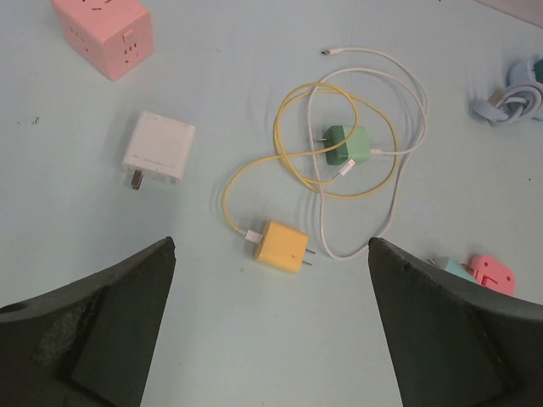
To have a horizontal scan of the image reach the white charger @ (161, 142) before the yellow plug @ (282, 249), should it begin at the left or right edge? left
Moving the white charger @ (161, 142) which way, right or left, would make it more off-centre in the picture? left
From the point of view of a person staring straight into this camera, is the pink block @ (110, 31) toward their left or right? right
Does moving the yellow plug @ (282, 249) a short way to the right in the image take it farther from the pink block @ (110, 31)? yes
